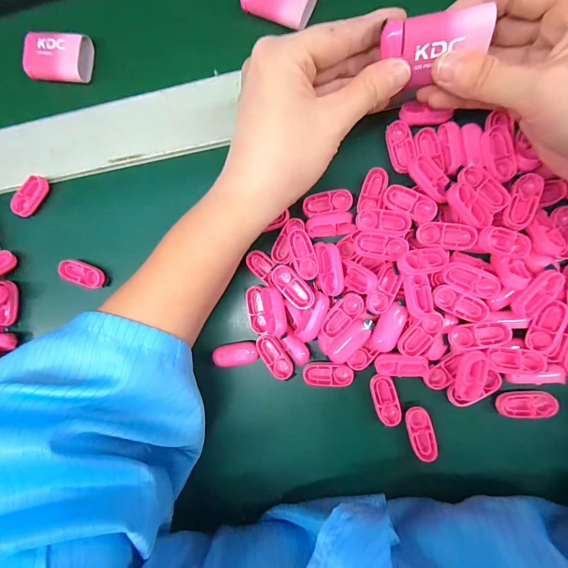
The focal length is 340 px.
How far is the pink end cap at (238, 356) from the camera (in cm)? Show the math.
Opposite edges: (212, 359), (258, 351)
True size ≈ 3.3 cm
Size in pixels = √((258 − 212)² + (359 − 351)²) = 47 px
Distance = focal length × true size ÷ size in pixels = 340 × 3.3 ÷ 47 = 23.9 cm
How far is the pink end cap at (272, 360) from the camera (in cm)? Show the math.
Opposite edges: (260, 336), (289, 378)
True size ≈ 3.7 cm
Size in pixels = √((289 − 260)² + (378 − 336)²) = 51 px
Distance = focal length × true size ÷ size in pixels = 340 × 3.7 ÷ 51 = 24.7 cm
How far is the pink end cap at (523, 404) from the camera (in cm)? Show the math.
Opposite edges: (494, 404), (559, 405)
True size ≈ 4.2 cm
Size in pixels = √((559 − 494)² + (405 − 404)²) = 65 px
Distance = focal length × true size ÷ size in pixels = 340 × 4.2 ÷ 65 = 22.0 cm
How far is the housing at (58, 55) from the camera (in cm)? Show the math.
Opposite edges: (22, 58), (94, 58)
True size ≈ 5.7 cm
Size in pixels = 94 − 22 = 72 px
Distance = focal length × true size ÷ size in pixels = 340 × 5.7 ÷ 72 = 26.9 cm
